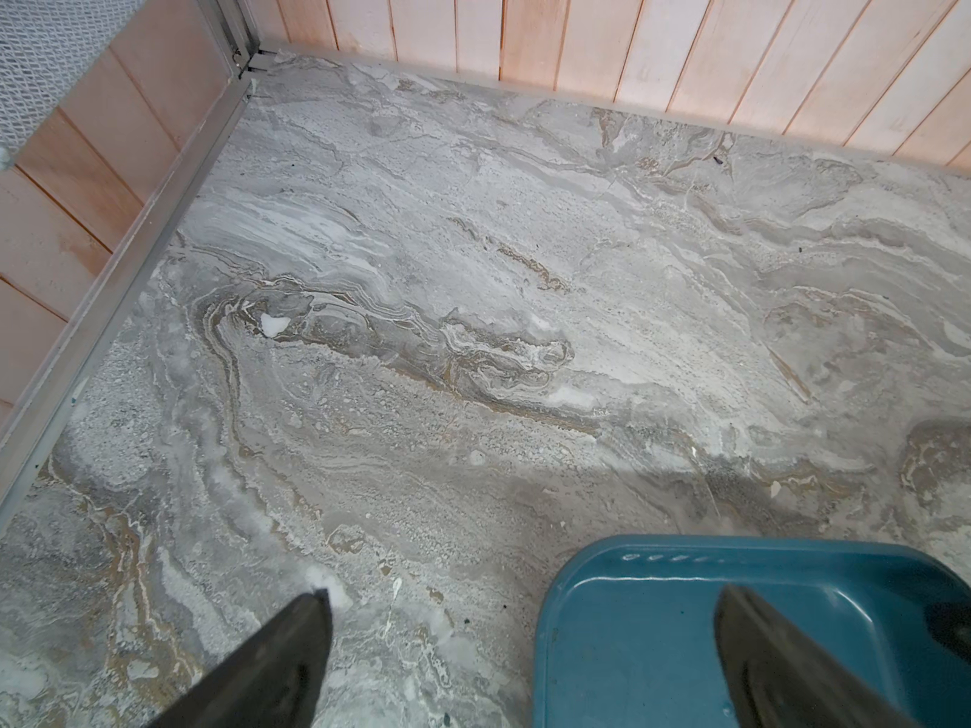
Prompt: Would the gripper have to move left or right to meet the storage box near (633, 637)?
1) left 2) right
Response: 2

Prompt: Teleop check — nudging the hand 20cm forward, would it still be short of the storage box near (633, 637)?
1) Yes 2) No
Response: 2

